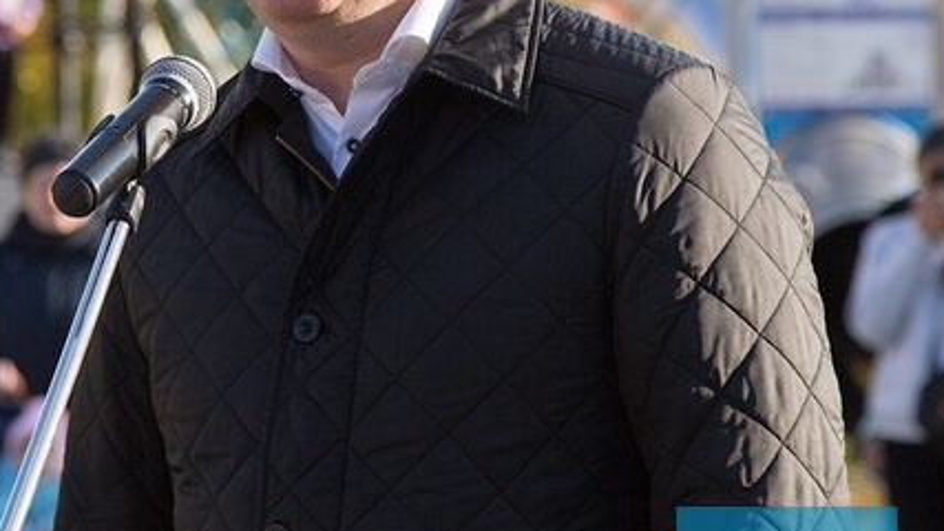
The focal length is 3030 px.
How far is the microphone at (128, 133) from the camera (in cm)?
326.4
